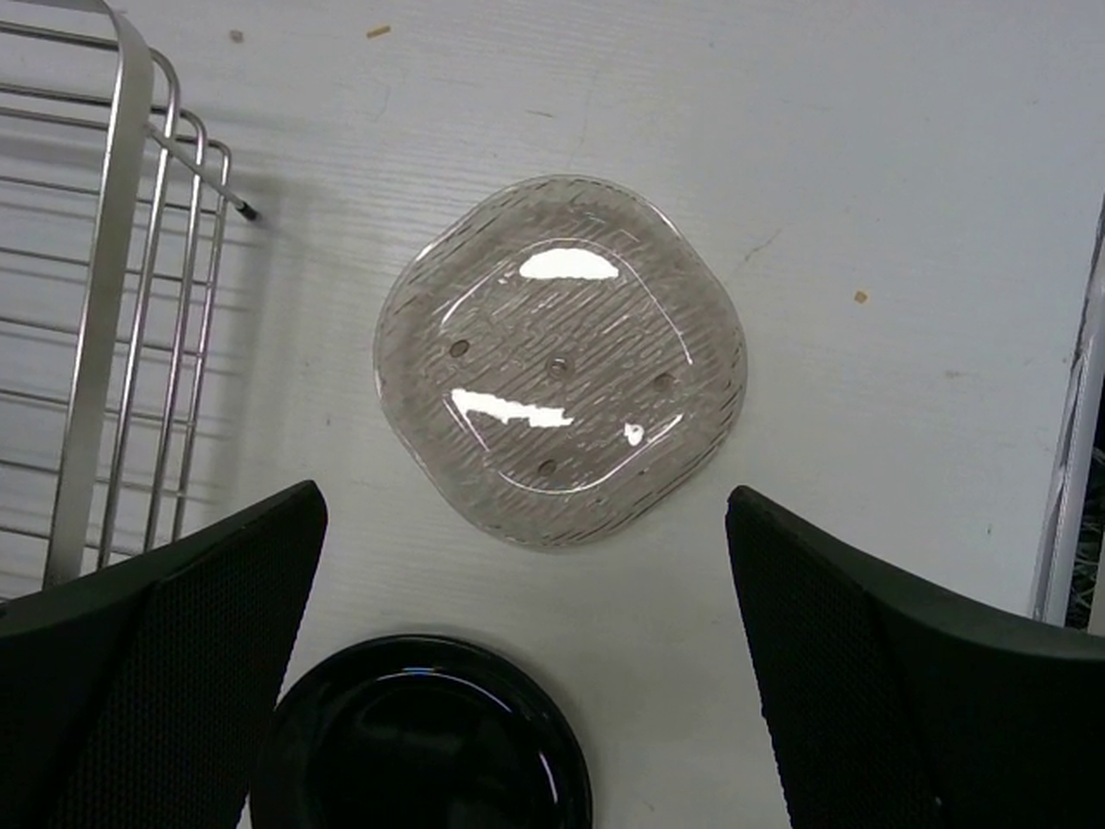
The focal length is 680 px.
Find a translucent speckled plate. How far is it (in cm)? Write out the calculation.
Pixel: (561, 370)
Opposite edges: (424, 469), (695, 252)
Size in the image = √((695 - 424)² + (469 - 252)²) = 347 px
Actual size ≈ 15.3 cm
Distance = focal length · actual size / size in the image = 680 · 15.3 / 347 = 30.0 cm
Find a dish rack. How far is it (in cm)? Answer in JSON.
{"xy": [116, 194], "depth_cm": 19.8}
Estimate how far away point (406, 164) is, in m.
0.30
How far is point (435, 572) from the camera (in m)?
0.31
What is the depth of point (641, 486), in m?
0.30
